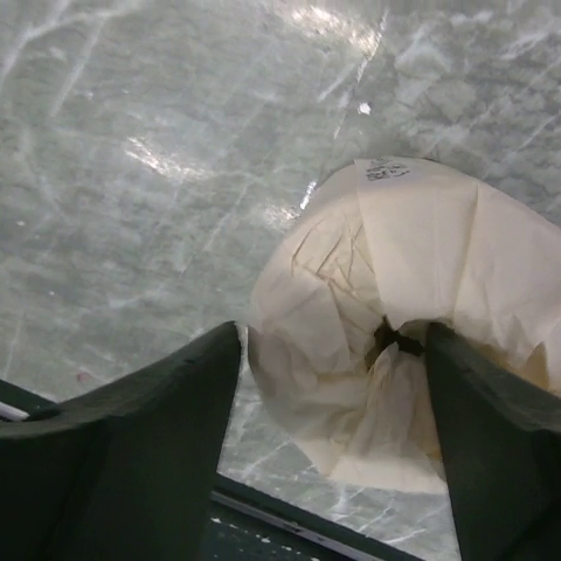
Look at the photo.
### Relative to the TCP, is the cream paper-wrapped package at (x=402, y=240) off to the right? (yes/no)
Yes.

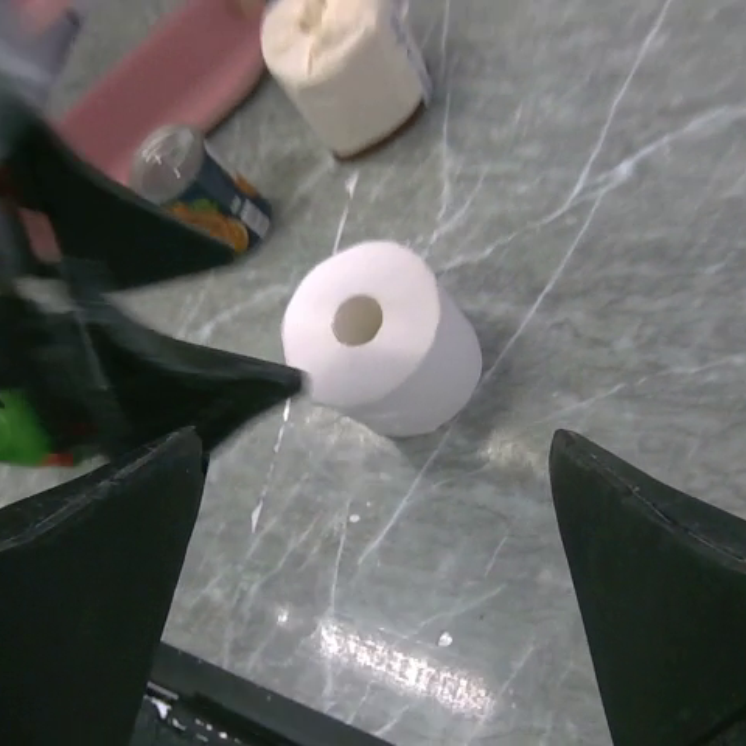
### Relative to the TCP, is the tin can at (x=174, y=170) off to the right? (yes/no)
No.

